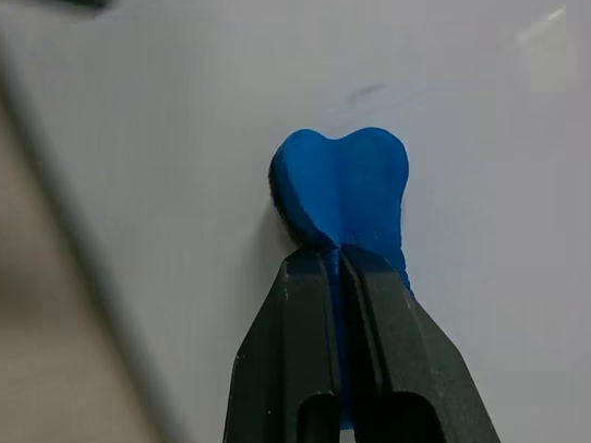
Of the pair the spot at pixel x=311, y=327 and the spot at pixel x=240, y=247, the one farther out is the spot at pixel x=240, y=247.
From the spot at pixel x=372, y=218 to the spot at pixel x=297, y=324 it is 4.9 centimetres.
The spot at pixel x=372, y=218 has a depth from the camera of 11.0 centimetres.
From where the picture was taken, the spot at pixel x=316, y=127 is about 12.8 centimetres away.
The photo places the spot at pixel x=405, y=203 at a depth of 12.6 centimetres.
